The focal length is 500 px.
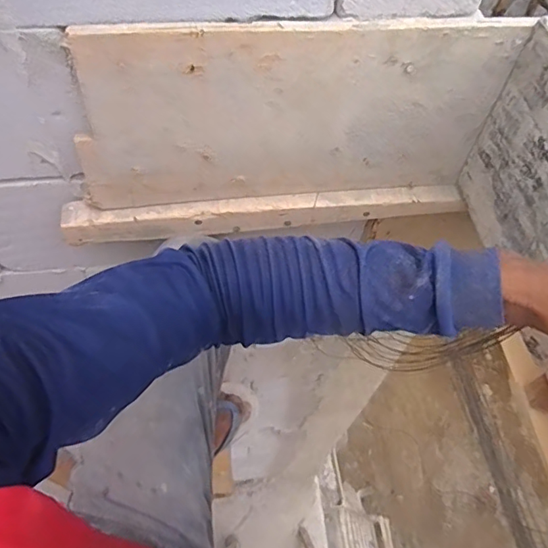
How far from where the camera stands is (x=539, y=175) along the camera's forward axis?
47.9 cm

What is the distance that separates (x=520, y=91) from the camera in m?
0.486

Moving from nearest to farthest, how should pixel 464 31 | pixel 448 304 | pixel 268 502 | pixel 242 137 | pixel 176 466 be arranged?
pixel 448 304
pixel 464 31
pixel 242 137
pixel 176 466
pixel 268 502

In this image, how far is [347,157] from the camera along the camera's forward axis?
1.920 feet

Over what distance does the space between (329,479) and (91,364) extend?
272.4 cm

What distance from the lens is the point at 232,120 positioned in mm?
503

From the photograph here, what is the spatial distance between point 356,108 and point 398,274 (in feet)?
0.803

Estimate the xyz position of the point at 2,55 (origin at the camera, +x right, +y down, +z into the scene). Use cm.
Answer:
(-24.6, -19.9, 42.1)

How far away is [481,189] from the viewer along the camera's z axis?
0.584m

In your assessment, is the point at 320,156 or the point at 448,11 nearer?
the point at 448,11

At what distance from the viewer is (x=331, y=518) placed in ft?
8.713

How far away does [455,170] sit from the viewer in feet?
2.072

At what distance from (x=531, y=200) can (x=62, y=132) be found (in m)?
0.495

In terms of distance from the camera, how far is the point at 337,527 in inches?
104.37

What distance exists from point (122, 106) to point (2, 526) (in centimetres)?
36.4

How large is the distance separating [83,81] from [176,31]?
4.02 inches

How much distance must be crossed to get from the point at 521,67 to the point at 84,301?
0.458 metres

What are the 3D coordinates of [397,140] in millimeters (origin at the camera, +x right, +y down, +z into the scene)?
(144, -159, 571)

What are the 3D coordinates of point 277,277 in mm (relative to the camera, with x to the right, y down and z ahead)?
(2, 1, 367)

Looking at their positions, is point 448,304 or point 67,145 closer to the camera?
point 448,304

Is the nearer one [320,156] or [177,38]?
[177,38]

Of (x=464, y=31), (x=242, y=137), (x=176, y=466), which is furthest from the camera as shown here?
(x=176, y=466)

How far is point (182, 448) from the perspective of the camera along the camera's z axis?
1.944 feet
